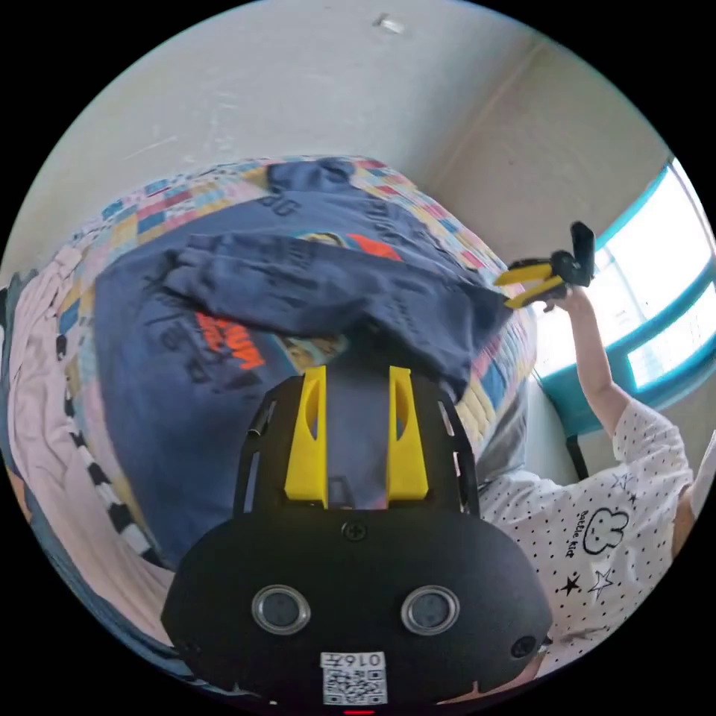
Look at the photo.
From where the picture was taken, the spot at pixel [318, 473] is about 6.6cm away.
The camera sees the spot at pixel [514, 426] at a depth of 40.3cm.
The spot at pixel [522, 509] is at a depth of 27.0cm.
